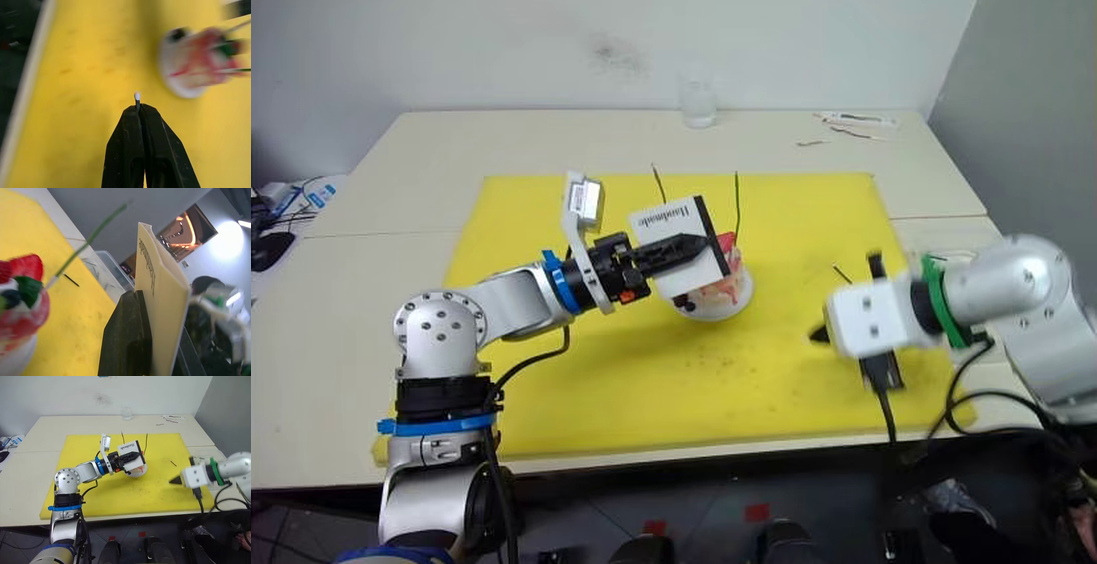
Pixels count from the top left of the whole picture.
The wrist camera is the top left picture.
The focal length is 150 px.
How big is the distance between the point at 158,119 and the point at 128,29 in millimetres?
174

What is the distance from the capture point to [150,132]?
68 millimetres

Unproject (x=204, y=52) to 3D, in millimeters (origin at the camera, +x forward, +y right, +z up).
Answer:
(202, 103, 53)

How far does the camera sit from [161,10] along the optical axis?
0.811 ft

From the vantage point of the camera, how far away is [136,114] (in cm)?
8.0

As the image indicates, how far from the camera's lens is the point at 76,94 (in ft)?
0.582

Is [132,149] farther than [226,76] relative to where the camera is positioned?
No

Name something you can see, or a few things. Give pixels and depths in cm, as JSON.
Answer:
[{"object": "match", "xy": [137, 97], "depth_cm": 10.4}]

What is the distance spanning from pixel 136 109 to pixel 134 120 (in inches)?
0.63

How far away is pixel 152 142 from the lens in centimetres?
6.4

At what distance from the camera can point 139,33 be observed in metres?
0.224

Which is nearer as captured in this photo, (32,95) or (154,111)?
(154,111)

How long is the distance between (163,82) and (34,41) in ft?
0.585

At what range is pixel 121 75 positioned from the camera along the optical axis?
20.5 centimetres

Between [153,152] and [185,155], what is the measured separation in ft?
0.044

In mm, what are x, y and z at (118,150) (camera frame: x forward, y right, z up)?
(63, -3, -24)

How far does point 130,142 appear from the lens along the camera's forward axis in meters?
0.063
